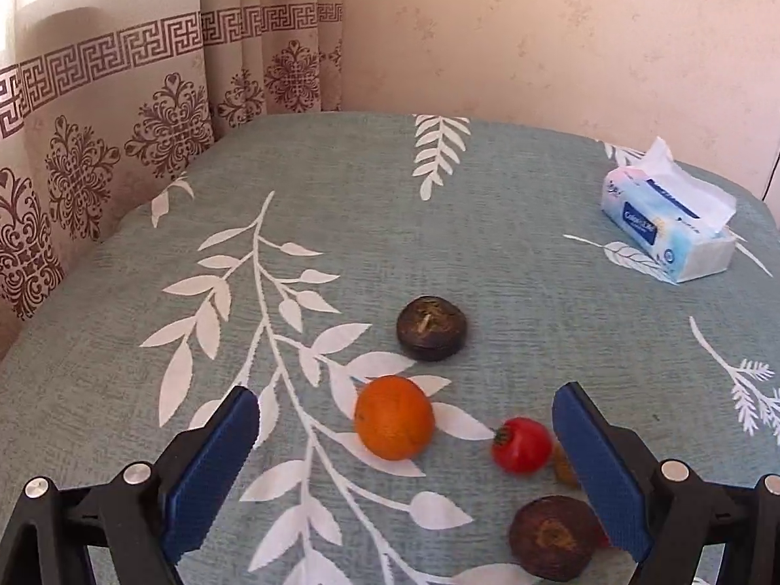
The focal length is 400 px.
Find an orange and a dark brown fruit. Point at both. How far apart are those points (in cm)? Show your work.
Orange: at (393, 411), depth ≈ 16.7 cm
Dark brown fruit: at (429, 328), depth ≈ 22.1 cm
Difference across the image ≈ 3.5 cm
Depth difference = 22.1 - 16.7 = 5.4 cm
Distance = √(difference across the image² + depth difference²) = √(3.5² + 5.4²) = 6.4 cm
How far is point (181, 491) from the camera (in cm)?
6.3
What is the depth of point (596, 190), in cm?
39.6
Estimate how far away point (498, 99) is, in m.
1.000
